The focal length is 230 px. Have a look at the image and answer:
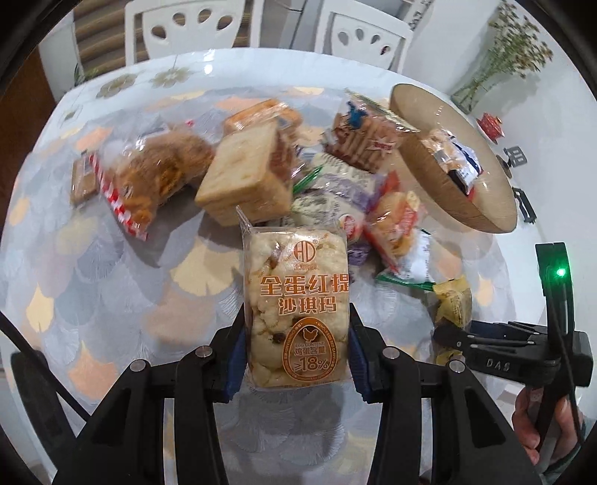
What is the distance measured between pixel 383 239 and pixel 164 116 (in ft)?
0.912

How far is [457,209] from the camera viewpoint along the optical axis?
20.6 centimetres

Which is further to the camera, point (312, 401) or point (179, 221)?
point (179, 221)

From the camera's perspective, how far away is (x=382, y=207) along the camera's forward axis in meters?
0.173

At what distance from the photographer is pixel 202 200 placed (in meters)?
0.141

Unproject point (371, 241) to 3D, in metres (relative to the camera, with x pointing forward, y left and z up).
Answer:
(0.176, -0.060, 0.006)

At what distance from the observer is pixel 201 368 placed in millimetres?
66

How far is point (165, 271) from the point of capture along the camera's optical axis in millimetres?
159

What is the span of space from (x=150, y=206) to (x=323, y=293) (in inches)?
4.95

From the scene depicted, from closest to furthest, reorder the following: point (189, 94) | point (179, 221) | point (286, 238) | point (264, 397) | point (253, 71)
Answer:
point (286, 238), point (264, 397), point (179, 221), point (189, 94), point (253, 71)

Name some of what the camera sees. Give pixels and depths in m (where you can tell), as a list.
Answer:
- yellow packet [453,298]: 0.180 m
- patterned tablecloth [111,298]: 0.138 m
- clear sachima packet [298,291]
- round wooden tray [447,194]: 0.199 m

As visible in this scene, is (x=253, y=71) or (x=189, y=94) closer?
(x=189, y=94)

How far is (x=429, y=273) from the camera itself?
0.730 feet

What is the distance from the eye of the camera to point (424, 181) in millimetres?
226

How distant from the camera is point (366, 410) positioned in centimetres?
15.6

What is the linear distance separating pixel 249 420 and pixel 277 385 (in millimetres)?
88

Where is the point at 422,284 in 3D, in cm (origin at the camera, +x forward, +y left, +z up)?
(19.6, -12.2, -3.3)

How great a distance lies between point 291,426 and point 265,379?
0.319 ft
